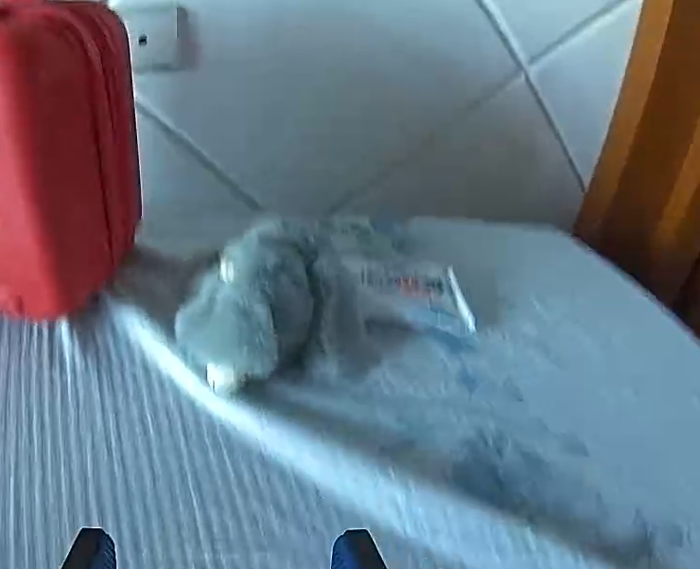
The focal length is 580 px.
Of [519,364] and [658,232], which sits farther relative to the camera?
[658,232]

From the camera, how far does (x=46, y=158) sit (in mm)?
324

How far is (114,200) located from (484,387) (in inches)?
12.31

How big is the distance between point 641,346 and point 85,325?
515 mm

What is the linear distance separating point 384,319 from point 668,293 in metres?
0.671

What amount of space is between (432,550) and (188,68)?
0.608 m

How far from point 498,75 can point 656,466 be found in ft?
1.868

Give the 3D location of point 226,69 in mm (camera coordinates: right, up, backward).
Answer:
(-142, 275, -694)

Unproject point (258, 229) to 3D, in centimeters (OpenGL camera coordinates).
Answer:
(-6.9, 4.3, -44.5)

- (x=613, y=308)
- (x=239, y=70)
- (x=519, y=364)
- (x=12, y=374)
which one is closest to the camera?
(x=12, y=374)

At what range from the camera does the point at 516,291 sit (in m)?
0.560

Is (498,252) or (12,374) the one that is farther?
(498,252)

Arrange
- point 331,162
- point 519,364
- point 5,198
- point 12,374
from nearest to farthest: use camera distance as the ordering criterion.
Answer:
point 5,198
point 12,374
point 519,364
point 331,162

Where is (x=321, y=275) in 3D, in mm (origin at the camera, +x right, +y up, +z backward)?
(-21, 7, -432)

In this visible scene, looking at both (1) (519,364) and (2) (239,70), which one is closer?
(1) (519,364)

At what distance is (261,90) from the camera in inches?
28.45

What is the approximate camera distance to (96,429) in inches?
13.77

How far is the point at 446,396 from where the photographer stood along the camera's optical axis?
0.430 metres

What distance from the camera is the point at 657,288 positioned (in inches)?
35.03

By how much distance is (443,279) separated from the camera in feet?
1.687

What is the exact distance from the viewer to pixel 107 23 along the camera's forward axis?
35.3cm

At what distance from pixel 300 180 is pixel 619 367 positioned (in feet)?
1.626

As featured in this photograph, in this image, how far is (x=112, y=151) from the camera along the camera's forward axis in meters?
0.381
